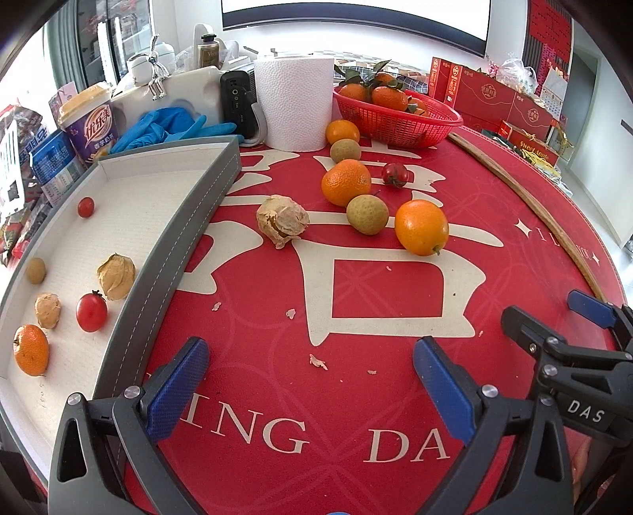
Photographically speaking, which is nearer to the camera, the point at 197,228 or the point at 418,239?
the point at 418,239

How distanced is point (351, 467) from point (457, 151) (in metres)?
0.349

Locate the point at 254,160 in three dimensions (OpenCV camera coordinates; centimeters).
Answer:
(-5.5, -10.8, 21.8)

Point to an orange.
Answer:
(31,350)

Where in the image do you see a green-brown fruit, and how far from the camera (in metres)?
(367,214), 0.142 metres

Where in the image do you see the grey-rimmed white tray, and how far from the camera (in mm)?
(186,234), 135 mm

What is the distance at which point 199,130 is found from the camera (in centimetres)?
20.1

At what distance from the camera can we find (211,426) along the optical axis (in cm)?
8.9

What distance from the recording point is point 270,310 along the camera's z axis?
12.5cm

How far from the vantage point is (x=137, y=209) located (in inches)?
6.93

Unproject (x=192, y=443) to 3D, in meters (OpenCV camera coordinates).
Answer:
(-0.055, 0.081, 0.083)

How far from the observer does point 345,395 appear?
10.0cm

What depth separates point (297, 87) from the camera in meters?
0.173

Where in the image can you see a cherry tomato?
[395, 174]

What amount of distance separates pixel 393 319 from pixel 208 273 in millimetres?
110

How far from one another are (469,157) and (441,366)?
300 mm

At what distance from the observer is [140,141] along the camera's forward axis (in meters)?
0.193

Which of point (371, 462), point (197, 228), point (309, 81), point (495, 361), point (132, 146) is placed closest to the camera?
point (371, 462)

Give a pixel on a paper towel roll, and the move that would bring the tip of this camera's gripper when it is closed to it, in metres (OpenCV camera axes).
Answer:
(295, 103), offset (-0.014, -0.188, 0.055)

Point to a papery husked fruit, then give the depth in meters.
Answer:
(282, 220), 0.135 meters

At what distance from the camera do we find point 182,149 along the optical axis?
0.612 ft

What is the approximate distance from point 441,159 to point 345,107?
0.125 meters

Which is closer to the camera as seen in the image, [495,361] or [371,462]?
[371,462]
